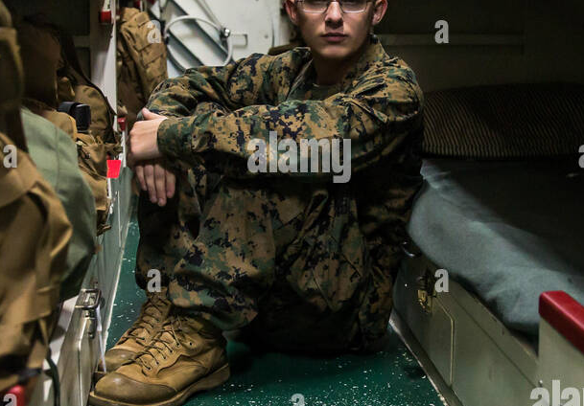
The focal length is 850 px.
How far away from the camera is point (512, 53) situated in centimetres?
263

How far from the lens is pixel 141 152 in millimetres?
1853

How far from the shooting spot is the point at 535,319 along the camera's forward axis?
133 centimetres

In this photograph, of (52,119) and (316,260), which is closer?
(52,119)

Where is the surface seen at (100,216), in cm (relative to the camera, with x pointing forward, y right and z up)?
(181, -41, -3)

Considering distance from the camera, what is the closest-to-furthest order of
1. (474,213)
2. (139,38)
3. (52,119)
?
(52,119), (474,213), (139,38)

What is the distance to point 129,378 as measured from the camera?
5.55ft

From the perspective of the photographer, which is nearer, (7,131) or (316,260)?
(7,131)

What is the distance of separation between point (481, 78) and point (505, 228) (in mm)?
1062

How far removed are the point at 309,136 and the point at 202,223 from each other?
310 mm

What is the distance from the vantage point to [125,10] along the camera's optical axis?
3.20 metres

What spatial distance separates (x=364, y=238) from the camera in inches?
77.9

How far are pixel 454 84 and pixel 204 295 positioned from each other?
121 centimetres

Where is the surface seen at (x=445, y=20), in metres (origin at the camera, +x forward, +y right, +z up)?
(2.63, 0.48, 0.57)

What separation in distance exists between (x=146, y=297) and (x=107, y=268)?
17 cm

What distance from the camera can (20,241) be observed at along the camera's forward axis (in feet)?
3.09

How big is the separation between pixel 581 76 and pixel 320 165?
1254mm

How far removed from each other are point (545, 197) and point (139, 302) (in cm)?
113

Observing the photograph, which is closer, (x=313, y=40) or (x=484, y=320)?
(x=484, y=320)

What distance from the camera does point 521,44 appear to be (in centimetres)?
262

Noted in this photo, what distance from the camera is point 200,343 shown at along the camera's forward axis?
1.80m

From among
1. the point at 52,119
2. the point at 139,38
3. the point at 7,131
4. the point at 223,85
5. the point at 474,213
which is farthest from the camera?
the point at 139,38

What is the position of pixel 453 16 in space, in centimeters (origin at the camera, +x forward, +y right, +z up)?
(264, 50, 58)
